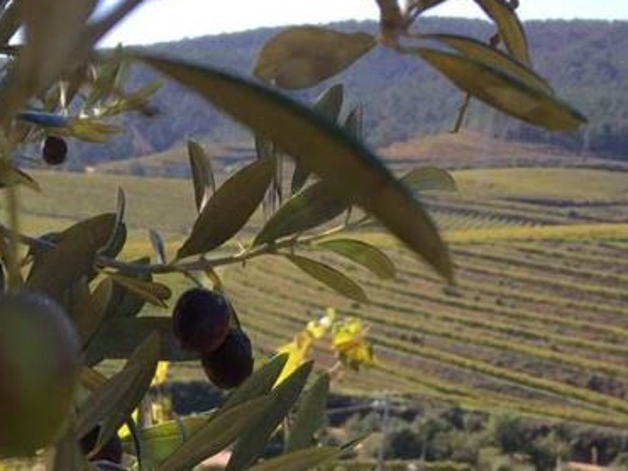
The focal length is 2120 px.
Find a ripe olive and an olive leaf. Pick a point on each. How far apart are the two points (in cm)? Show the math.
Ripe olive: pixel (5, 371), depth ≈ 31.4 cm
Olive leaf: pixel (317, 153), depth ≈ 30.9 cm
Gap in the image plane ≈ 5.6 cm
Depth gap = 31.4 - 30.9 = 0.5 cm
Total distance = √(gap in the image plane² + depth gap²) = √(5.6² + 0.5²) = 5.6 cm
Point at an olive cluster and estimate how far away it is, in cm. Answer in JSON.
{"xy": [212, 336], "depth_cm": 59.6}
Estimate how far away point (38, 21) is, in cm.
28.6
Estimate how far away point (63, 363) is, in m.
0.32
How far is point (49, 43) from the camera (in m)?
0.28
